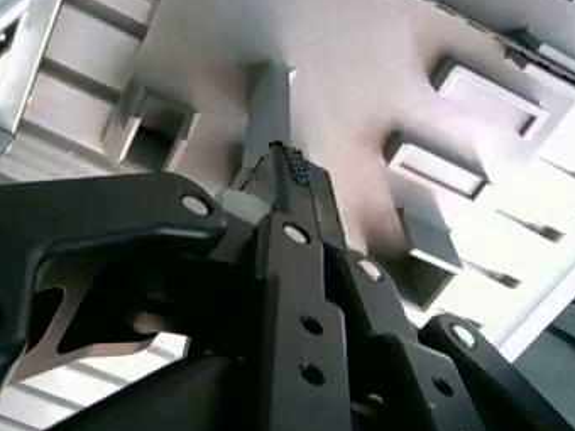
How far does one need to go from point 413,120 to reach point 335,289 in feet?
0.828

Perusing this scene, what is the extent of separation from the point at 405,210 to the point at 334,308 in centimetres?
29.5

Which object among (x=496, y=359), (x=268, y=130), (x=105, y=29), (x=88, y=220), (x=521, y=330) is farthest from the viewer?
(x=521, y=330)

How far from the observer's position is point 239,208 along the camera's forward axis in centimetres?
13.6

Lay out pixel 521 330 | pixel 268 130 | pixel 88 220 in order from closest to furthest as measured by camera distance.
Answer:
pixel 88 220 < pixel 268 130 < pixel 521 330

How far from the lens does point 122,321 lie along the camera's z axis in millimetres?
116

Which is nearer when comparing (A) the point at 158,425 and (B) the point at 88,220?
(A) the point at 158,425

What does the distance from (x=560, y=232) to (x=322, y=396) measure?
1.210 feet

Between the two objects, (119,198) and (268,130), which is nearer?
(119,198)

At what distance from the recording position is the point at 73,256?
93mm

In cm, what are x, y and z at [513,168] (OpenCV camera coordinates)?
(12.5, -2.6, 38.1)

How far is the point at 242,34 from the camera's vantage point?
1.118ft

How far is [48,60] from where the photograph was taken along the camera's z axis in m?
0.351

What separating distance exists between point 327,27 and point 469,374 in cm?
25.6

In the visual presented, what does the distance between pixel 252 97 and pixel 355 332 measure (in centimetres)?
25.3

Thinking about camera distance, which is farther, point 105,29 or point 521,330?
point 521,330

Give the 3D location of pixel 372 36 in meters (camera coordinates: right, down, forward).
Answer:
(0.042, -0.090, 0.342)

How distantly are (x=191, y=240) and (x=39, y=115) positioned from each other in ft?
0.939

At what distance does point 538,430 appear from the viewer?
10.5 cm

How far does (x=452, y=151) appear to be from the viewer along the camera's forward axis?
37.5cm

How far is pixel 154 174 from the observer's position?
4.70 inches

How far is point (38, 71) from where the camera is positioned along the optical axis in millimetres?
353

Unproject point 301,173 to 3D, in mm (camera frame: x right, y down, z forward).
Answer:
(3, -10, 160)
